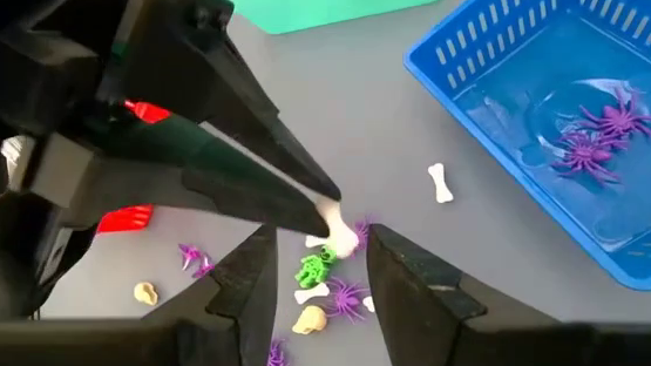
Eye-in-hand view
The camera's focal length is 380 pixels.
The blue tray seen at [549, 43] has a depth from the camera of 22.9 centimeters.
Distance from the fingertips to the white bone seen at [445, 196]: 15.2 centimeters.
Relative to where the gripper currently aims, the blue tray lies 14.7 centimeters right and 5.1 centimeters up.
